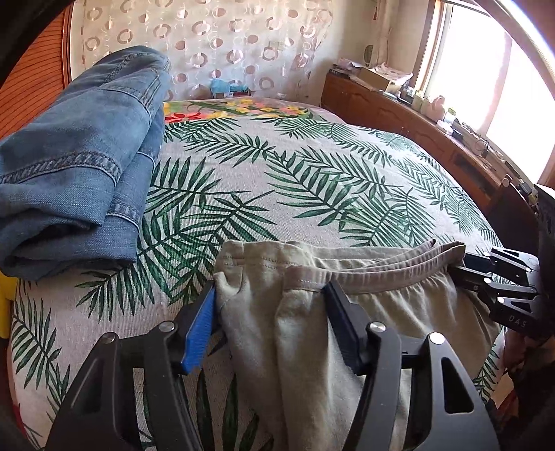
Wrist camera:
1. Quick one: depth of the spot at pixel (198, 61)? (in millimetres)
1264 millimetres
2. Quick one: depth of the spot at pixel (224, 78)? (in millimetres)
1466 millimetres
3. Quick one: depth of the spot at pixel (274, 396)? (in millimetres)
83 millimetres
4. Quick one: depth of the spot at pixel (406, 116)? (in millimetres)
1102 millimetres
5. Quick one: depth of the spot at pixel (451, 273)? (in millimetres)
145 millimetres
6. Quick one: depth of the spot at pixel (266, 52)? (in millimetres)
1357 millimetres
